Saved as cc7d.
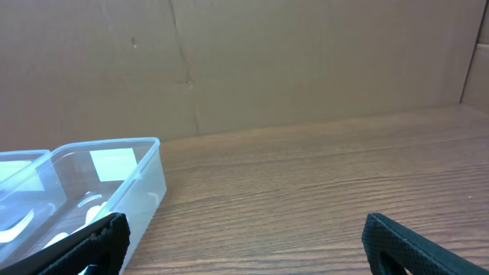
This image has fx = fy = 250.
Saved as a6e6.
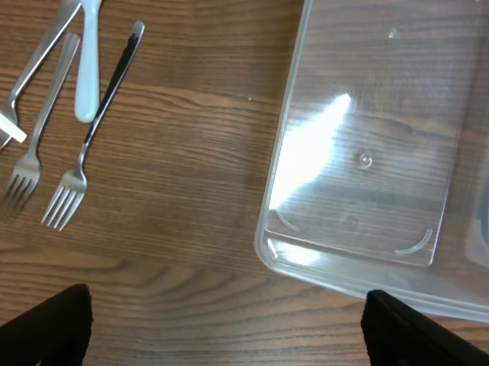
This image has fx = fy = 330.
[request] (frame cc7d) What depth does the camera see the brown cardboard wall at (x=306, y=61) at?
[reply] Close to 562 millimetres.
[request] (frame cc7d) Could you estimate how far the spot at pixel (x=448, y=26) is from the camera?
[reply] That's 536 millimetres.
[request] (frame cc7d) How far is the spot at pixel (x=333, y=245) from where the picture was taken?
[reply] Approximately 293 millimetres.
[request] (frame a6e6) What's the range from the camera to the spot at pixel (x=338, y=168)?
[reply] Close to 304 millimetres.
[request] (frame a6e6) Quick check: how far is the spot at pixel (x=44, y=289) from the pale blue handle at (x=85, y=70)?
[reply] Straight line: 203 millimetres.
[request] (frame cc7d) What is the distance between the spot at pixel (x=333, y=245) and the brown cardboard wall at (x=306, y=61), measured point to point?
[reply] Around 405 millimetres.
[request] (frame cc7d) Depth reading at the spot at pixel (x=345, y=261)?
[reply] The spot at pixel (x=345, y=261) sits about 272 millimetres away.
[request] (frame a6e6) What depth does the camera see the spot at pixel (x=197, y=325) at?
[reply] The depth is 295 millimetres.
